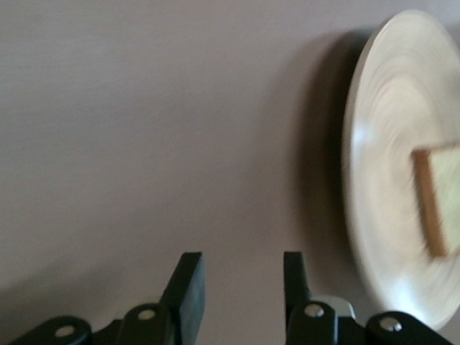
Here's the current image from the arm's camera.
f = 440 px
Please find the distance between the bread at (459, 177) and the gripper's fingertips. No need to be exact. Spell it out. Three hundred fifty-seven millimetres
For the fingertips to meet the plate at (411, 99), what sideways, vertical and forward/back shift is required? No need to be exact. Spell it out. One hundred forty-nine millimetres to the right; forty-nine millimetres up; two hundred eighty-two millimetres forward
